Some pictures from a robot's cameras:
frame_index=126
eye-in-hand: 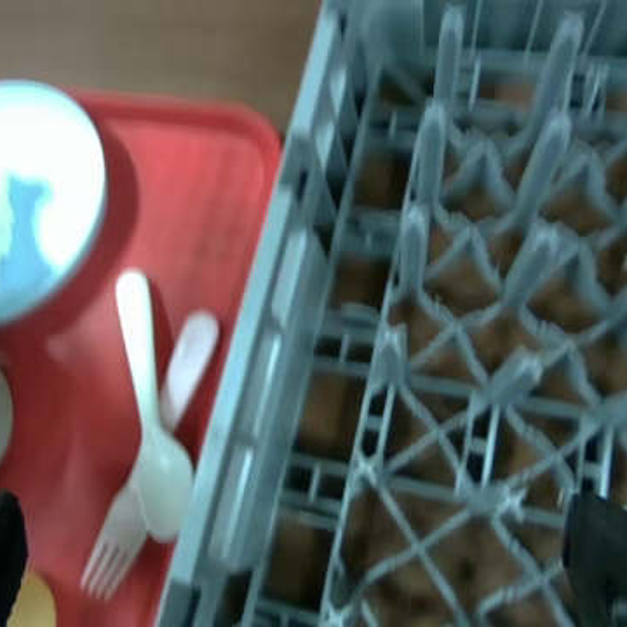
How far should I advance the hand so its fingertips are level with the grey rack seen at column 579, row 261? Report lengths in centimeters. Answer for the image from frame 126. Approximately 20.3 centimetres.
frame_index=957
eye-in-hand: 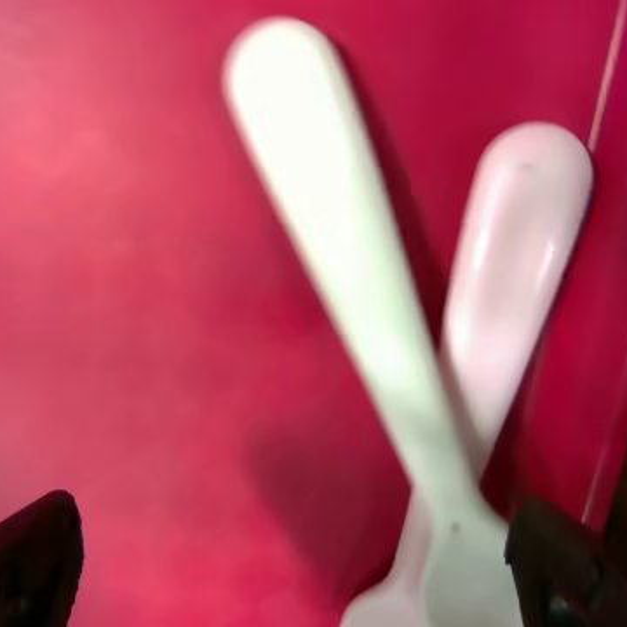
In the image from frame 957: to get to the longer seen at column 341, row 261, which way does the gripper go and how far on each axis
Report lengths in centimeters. 1.0 centimetres right; 3.3 centimetres up; 3.5 centimetres forward.
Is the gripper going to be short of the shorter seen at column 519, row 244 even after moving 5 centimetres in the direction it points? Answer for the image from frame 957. Nope.
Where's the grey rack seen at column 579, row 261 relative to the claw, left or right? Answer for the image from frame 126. Right.
